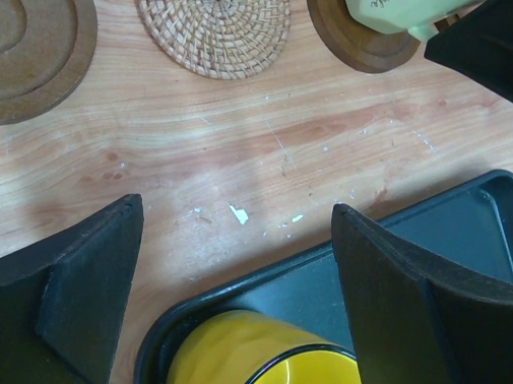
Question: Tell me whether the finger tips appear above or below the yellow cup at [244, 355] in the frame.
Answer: above

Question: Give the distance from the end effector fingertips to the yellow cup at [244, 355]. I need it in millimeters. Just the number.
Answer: 67

